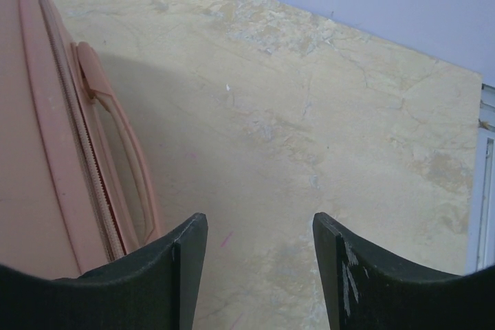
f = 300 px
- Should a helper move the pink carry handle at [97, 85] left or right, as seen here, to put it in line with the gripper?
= right
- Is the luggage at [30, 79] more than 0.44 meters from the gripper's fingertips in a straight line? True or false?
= False.
